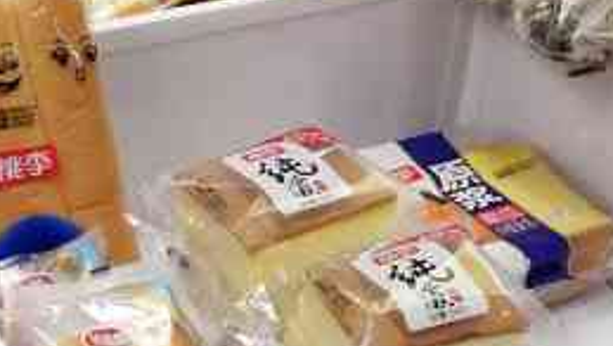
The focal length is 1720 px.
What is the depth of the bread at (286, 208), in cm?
88.1
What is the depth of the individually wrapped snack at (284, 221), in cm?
88.1
